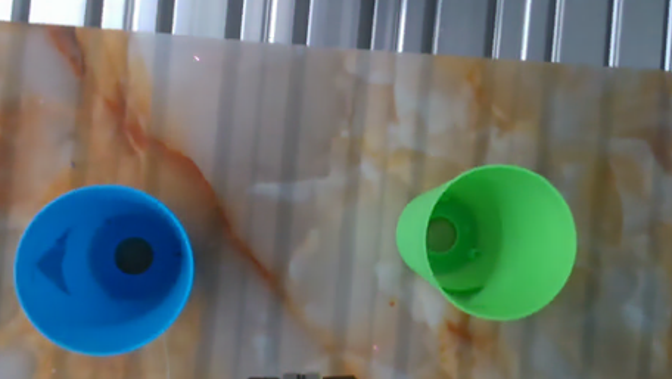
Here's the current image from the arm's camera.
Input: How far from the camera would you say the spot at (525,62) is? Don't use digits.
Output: forty-two centimetres
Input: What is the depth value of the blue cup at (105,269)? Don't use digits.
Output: thirty-eight centimetres
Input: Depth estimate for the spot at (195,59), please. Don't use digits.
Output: thirty-nine centimetres
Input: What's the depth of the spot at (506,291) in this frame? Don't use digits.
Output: thirty-six centimetres
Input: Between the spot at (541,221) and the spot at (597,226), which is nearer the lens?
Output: the spot at (541,221)
